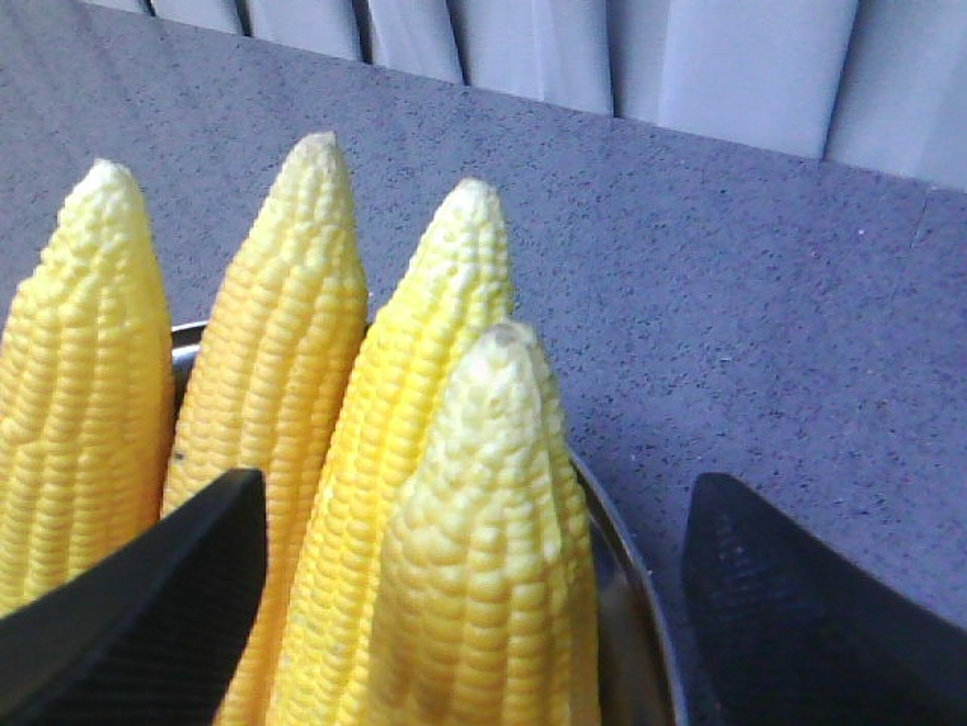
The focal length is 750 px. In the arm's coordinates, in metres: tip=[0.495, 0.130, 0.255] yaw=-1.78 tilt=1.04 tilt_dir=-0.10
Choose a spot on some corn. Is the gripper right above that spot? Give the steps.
Corn: at (455, 294)
Spot straight below the gripper: (493, 547)
Gap right in the image ≈ -0.009 m
Gap up in the image ≈ 0.063 m
Image right, in the arm's axes = (cos(yaw), sin(yaw)) = (cos(-1.78), sin(-1.78)) = (-0.208, -0.978)
Image up, in the arm's axes = (-sin(yaw), cos(yaw)) = (0.978, -0.208)
Move = gap right × image right + gap up × image up = -0.009 × (-0.208, -0.978) + 0.063 × (0.978, -0.208) = (0.063, -0.004) m
New position = tip + move = (0.495, 0.130) + (0.063, -0.004) = (0.558, 0.126) m
Distance to move = √(0.063² + (-0.004)²) = 0.063 m
Lined up (within 0.02 m)? 0.063 ≥ 0.02, so no
